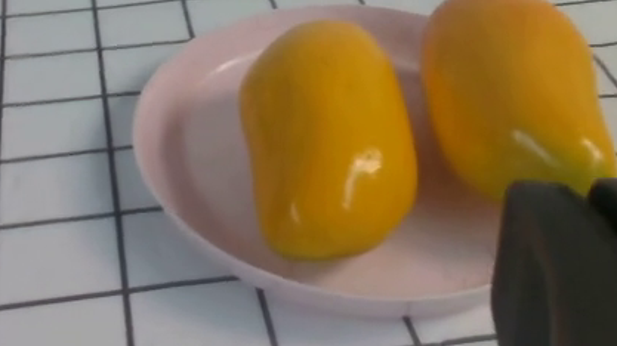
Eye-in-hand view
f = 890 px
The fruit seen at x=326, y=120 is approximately 0.06 meters in width.
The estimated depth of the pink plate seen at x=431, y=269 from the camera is 0.33 meters.
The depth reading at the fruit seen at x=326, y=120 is 0.32 meters.
